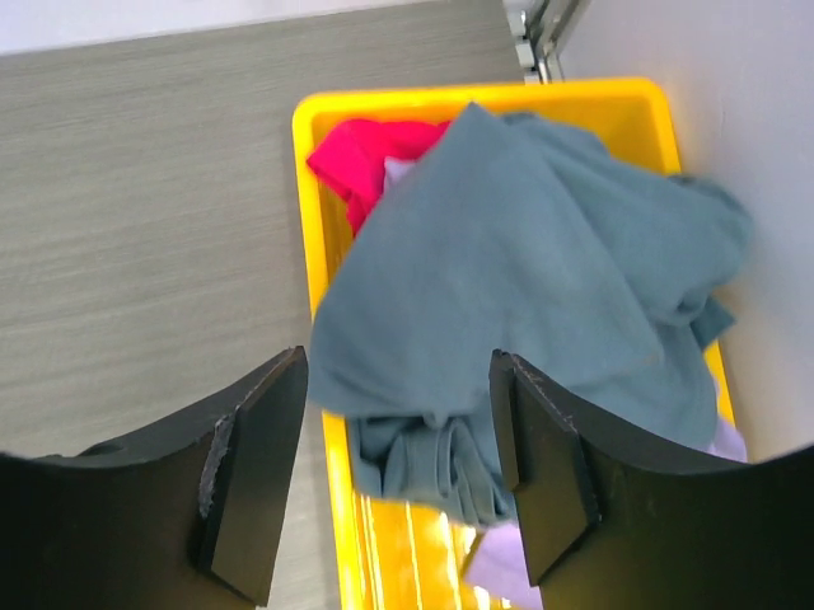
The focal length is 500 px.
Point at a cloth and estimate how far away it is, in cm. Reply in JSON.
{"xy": [524, 242], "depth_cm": 22.8}
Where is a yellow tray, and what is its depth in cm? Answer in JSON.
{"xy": [400, 552], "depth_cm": 32.4}
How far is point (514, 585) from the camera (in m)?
0.33
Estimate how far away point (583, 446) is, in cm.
7.9
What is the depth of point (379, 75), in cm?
38.0
